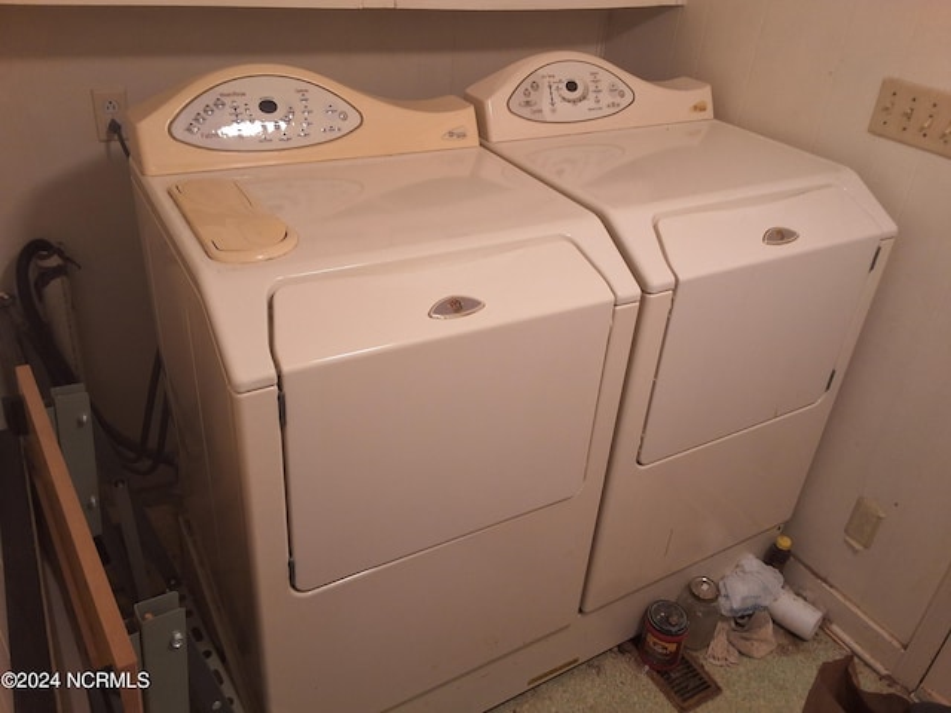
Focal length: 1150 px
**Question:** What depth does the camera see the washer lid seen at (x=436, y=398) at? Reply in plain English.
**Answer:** The estimated depth of the washer lid seen at (x=436, y=398) from the camera is 197 cm.

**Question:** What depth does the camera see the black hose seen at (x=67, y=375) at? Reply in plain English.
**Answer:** The estimated depth of the black hose seen at (x=67, y=375) from the camera is 247 cm.

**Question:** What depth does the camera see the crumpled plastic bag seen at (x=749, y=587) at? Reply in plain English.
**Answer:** The estimated depth of the crumpled plastic bag seen at (x=749, y=587) from the camera is 276 cm.

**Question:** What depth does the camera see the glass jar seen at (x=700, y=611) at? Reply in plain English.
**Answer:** The estimated depth of the glass jar seen at (x=700, y=611) from the camera is 269 cm.

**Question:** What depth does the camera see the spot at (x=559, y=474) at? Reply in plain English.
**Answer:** The estimated depth of the spot at (x=559, y=474) from the camera is 221 cm.

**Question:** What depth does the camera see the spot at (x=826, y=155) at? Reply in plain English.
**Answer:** The estimated depth of the spot at (x=826, y=155) from the camera is 255 cm.

